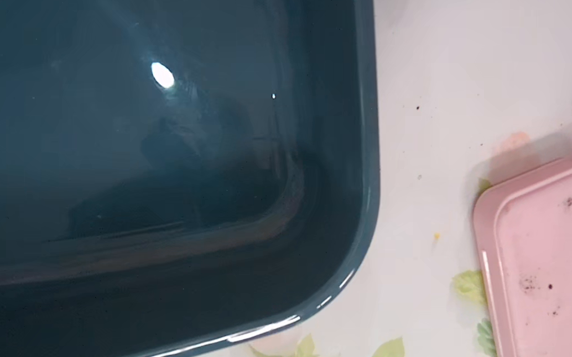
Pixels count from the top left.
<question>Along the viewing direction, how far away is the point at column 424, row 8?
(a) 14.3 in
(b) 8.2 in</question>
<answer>b</answer>
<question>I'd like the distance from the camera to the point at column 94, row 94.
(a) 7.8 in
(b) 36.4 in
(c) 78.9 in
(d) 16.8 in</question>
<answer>a</answer>
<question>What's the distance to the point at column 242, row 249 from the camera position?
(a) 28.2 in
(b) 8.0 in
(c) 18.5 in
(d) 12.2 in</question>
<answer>b</answer>
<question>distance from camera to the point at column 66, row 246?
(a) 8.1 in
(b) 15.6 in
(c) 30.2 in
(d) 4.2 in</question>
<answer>a</answer>
